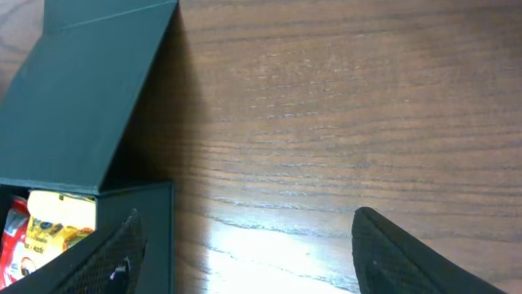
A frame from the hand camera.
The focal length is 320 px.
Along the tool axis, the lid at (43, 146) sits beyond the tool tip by 15.1 cm.
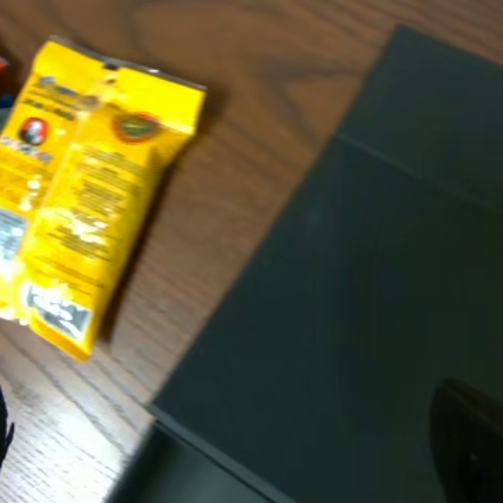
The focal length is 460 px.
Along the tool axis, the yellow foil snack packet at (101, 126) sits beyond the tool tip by 19.3 cm.
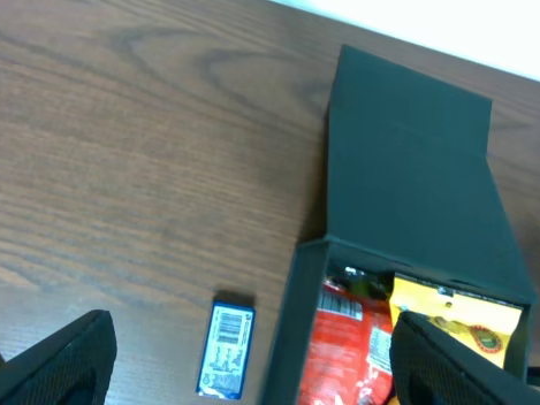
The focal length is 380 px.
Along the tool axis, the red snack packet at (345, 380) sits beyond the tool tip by 13.5 cm.
